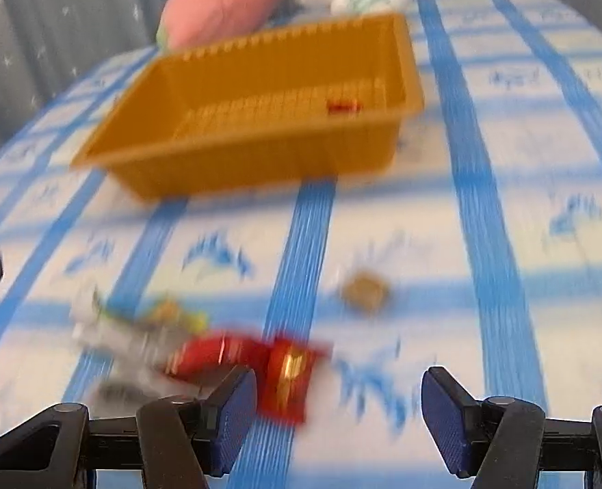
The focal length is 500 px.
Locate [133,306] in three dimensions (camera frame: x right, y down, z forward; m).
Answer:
(-0.110, 0.040, 0.319)

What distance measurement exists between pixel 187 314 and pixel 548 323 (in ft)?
0.66

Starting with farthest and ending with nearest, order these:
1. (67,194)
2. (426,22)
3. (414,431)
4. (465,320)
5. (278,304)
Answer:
(426,22)
(67,194)
(278,304)
(465,320)
(414,431)

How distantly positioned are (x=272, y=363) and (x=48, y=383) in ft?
0.51

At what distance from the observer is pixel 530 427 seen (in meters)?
0.08

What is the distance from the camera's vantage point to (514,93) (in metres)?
0.42

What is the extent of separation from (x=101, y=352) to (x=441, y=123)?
314mm

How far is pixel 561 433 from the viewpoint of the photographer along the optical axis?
3.10 inches

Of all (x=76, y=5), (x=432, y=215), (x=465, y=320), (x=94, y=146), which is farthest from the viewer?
(x=76, y=5)

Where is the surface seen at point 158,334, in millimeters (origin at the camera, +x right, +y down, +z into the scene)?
(-75, 47, 257)

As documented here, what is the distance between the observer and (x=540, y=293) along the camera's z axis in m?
0.25

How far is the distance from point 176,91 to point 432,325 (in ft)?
1.27

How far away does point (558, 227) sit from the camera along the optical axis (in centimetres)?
28.4

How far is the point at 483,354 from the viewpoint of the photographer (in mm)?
232

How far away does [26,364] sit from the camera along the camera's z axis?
29.9cm

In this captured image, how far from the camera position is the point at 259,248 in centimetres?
33.6

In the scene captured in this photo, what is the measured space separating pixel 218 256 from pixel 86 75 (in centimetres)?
64.4

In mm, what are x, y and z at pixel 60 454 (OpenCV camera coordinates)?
(-39, 33, 71)

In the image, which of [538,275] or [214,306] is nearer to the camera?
[538,275]

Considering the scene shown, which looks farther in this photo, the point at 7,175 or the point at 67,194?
the point at 7,175

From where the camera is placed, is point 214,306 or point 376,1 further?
point 376,1

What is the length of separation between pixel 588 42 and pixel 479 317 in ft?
1.42

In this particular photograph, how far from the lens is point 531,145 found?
1.177 ft
